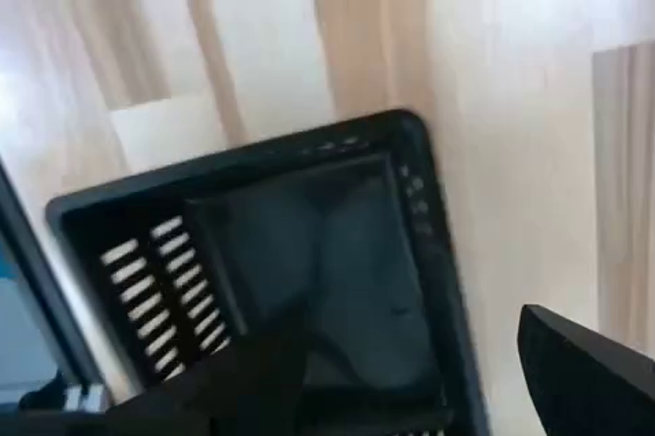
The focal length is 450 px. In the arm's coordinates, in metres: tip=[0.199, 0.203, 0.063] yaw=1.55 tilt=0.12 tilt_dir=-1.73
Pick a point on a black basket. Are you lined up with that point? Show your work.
Black basket: at (291, 220)
Spot straight below the gripper: (417, 274)
Error right in the picture: about -0.053 m
Error up in the picture: about 0.004 m
Picture right, in the arm's axes = (cos(yaw), sin(yaw)) = (cos(1.55), sin(1.55)) = (0.021, 1.000)
Picture up, in the arm's axes = (-sin(yaw), cos(yaw)) = (-1.000, 0.021)
Move = error right * picture right + error up * picture up = -0.053 * (0.021, 1.000) + 0.004 * (-1.000, 0.021) = (-0.005, -0.053) m
New position = tip + move = (0.199, 0.203) + (-0.005, -0.053) = (0.194, 0.150) m
Length of the move = sqrt((-0.005)^2 + (-0.053)^2) = 0.053 m
Lined up (within 0.02 m)? 0.053 >= 0.02, so no
